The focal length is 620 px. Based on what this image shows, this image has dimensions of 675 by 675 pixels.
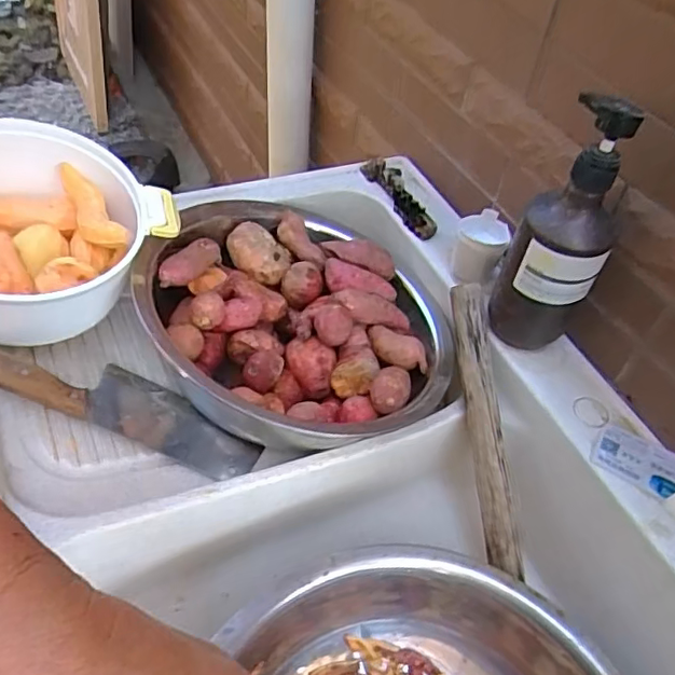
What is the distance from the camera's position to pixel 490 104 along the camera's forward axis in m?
0.690

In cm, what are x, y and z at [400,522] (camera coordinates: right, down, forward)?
(7.4, 21.6, 71.9)

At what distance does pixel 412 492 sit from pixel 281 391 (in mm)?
206

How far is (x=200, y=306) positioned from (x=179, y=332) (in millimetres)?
33

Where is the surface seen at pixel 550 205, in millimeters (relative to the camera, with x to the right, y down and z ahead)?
(190, -118, 549)

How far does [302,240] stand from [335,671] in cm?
46.6

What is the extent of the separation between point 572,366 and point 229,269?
38.9 cm

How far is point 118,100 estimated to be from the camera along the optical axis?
237.8 centimetres

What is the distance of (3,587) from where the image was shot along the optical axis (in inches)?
6.80

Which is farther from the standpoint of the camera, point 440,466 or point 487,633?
point 440,466

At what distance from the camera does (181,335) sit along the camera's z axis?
61.2 cm

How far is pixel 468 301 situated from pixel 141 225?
33.5 cm

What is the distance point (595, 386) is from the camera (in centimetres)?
62.7

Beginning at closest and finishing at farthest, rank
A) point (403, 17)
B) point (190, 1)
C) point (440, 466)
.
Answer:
point (440, 466), point (403, 17), point (190, 1)

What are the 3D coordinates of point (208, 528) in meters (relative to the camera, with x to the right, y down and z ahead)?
(-0.123, 0.182, 0.588)

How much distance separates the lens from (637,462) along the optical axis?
576 mm

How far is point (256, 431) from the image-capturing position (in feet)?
1.966

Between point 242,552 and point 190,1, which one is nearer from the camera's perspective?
point 242,552

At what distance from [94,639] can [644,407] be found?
1.972 feet

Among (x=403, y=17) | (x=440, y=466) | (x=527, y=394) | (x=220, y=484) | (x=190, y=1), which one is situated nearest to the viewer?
(x=220, y=484)

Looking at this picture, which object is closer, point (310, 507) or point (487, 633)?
point (487, 633)

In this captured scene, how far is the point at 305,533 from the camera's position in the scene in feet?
2.214

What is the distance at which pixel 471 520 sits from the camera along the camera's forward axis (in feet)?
2.365
